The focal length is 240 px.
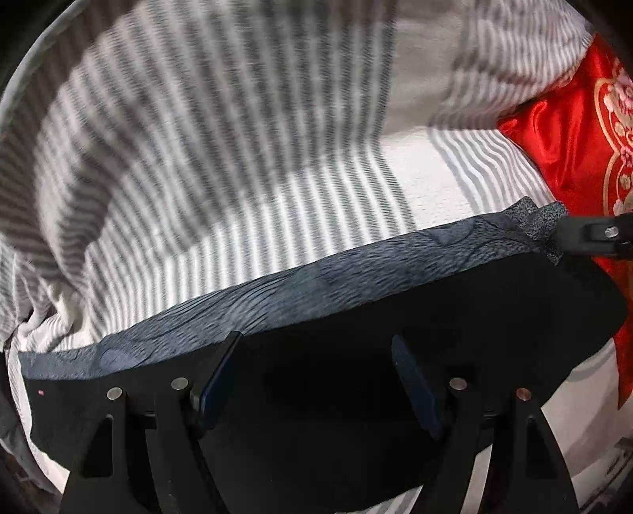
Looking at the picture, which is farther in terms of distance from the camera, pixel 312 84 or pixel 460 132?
pixel 460 132

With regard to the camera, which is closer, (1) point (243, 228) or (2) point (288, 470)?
(2) point (288, 470)

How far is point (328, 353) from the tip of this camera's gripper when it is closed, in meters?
0.015

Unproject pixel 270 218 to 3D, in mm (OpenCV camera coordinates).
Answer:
(-36, -38, 176)

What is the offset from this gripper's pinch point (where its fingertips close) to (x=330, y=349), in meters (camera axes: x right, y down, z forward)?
(0.007, 0.011, 0.005)

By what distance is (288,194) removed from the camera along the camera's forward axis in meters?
0.178

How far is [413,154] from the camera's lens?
7.00 inches

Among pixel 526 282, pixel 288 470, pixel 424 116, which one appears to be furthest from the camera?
pixel 424 116

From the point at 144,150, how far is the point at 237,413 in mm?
175

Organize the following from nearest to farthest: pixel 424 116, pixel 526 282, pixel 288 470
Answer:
pixel 288 470 < pixel 526 282 < pixel 424 116

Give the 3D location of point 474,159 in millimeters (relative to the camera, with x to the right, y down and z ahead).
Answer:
(141, -99, 171)

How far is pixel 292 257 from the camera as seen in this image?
16.7 cm

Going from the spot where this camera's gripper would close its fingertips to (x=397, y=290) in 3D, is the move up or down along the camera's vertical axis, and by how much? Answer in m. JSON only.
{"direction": "up", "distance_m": 0.022}

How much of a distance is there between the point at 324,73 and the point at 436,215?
0.124 metres

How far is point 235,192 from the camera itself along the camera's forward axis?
163mm

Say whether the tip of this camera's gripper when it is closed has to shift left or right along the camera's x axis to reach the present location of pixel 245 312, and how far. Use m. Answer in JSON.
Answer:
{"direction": "left", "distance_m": 0.044}

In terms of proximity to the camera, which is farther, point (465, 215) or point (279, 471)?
point (465, 215)

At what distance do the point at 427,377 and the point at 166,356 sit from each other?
6.37 inches

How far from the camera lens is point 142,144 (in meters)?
0.108

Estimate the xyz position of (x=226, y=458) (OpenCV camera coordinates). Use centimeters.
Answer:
(-5.9, 12.1, 11.4)

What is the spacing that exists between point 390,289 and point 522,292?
102mm

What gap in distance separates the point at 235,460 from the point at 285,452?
0.036 m

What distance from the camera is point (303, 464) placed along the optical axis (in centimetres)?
10.9

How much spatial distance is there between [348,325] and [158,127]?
0.165m

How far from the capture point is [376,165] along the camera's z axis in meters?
0.179

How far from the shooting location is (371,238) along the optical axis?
163mm

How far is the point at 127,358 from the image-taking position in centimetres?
14.3
